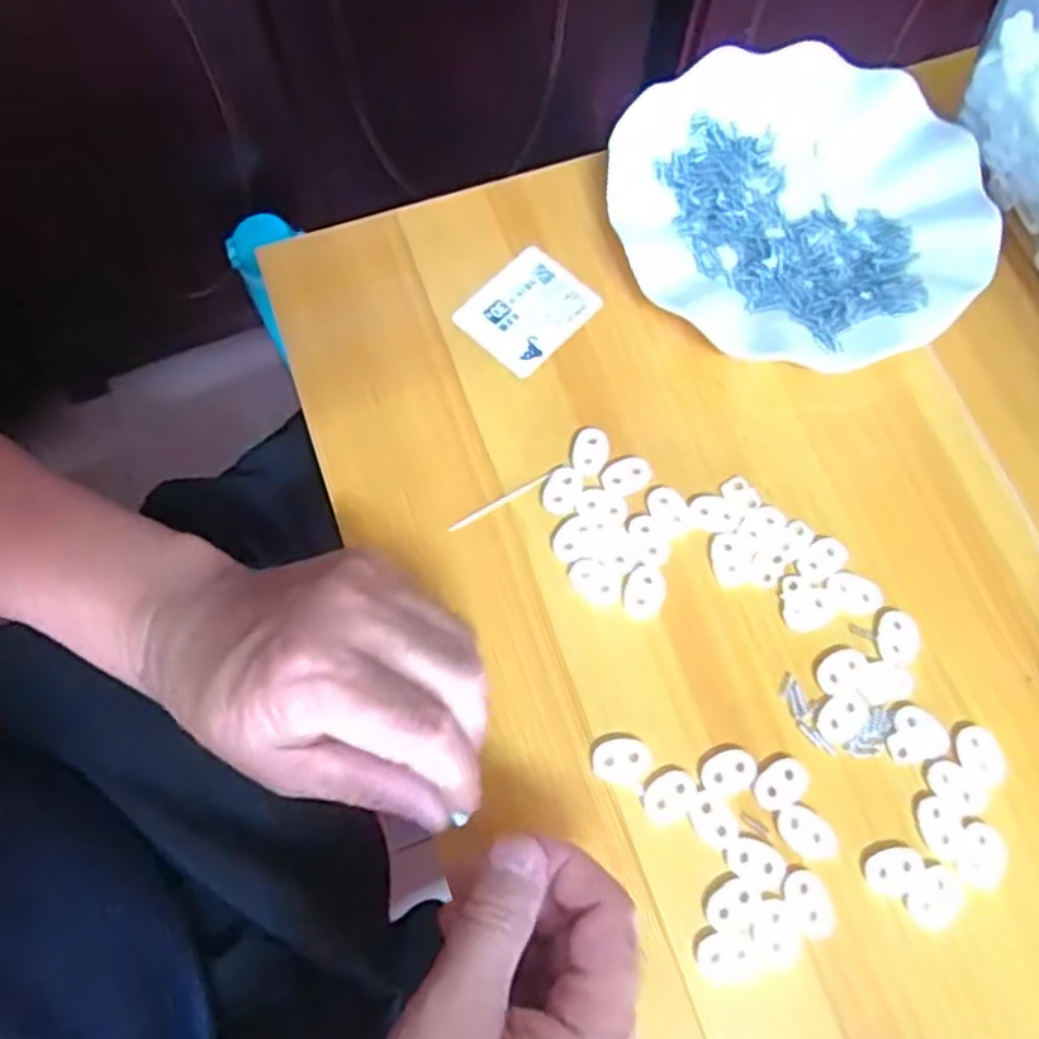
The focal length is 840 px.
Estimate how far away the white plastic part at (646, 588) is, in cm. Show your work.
Edges: (644, 564), (644, 619)
True size ≈ 2.5 cm
Apparent size = 619 − 564 = 55 px
Depth = focal length × true size ÷ apparent size = 840 × 2.5 ÷ 55 = 38.2 cm
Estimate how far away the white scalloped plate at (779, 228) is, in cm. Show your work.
Edges: (607, 215), (1002, 218)
True size ≈ 19.9 cm
Apparent size = √((1002 − 607)² + (218 − 215)²) = 395 px
Depth = focal length × true size ÷ apparent size = 840 × 19.9 ÷ 395 = 42.3 cm
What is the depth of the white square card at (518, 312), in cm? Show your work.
Edges: (486, 352), (571, 272)
True size ≈ 5.8 cm
Apparent size = √((571 − 486)² + (352 − 272)²) = 117 px
Depth = focal length × true size ÷ apparent size = 840 × 5.8 ÷ 117 = 41.6 cm
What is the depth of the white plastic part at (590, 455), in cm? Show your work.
Edges: (590, 427), (590, 477)
True size ≈ 2.3 cm
Apparent size = 477 − 427 = 50 px
Depth = focal length × true size ÷ apparent size = 840 × 2.3 ÷ 50 = 38.6 cm
